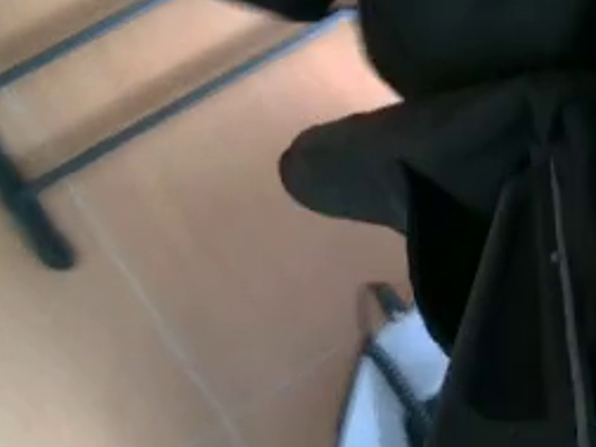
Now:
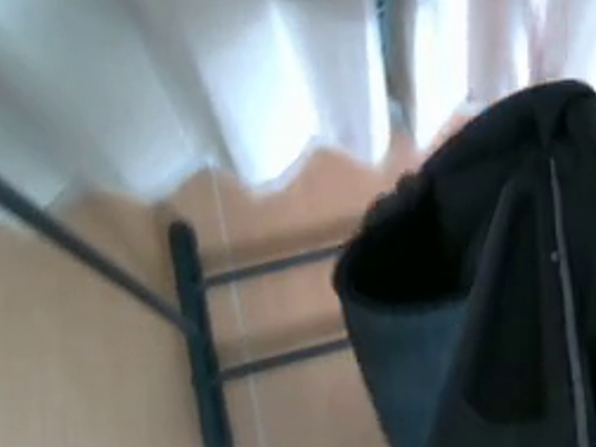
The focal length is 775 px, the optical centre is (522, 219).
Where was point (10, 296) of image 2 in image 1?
out of view
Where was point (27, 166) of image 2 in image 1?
out of view
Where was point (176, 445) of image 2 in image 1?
[9, 266]
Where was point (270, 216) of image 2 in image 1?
[19, 3]
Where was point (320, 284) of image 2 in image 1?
[108, 66]
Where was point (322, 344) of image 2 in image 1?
[131, 126]
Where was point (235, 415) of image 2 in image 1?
[64, 222]
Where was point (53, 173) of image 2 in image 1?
out of view
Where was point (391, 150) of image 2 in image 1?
out of view
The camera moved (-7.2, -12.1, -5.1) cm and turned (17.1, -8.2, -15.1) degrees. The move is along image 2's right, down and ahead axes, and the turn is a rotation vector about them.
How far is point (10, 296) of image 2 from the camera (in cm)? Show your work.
In image 1: out of view, so can't triangulate
Depth by eye ≈ 129.0 cm
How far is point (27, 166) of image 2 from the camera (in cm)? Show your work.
In image 1: out of view, so can't triangulate
Depth by eye ≈ 122.0 cm
